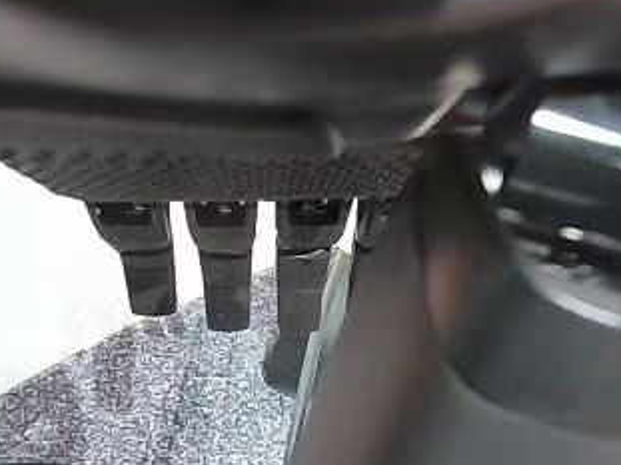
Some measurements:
- pixel (274, 432) vs pixel (182, 138) closest: pixel (182, 138)
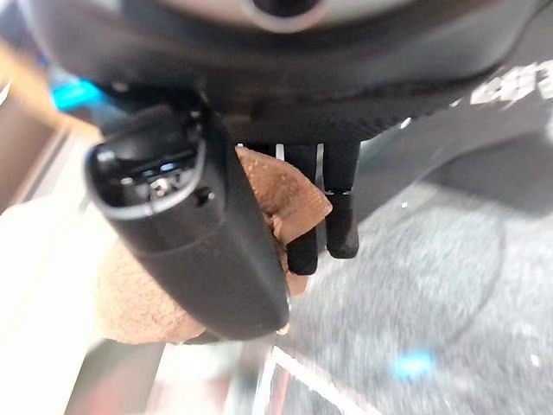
- pixel (534, 341) vs pixel (286, 108) closest: pixel (286, 108)
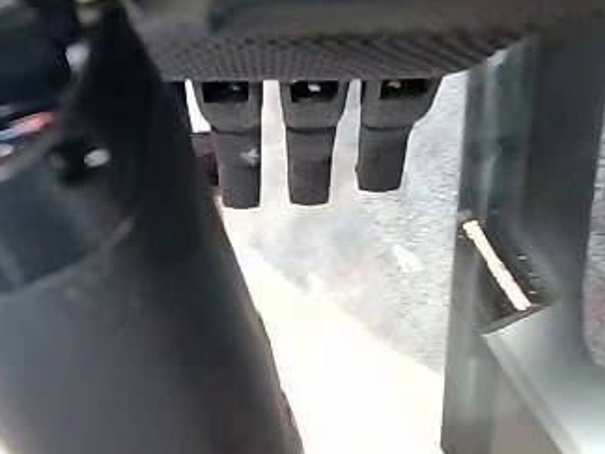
- pixel (338, 38) vs pixel (478, 187) closest: pixel (338, 38)
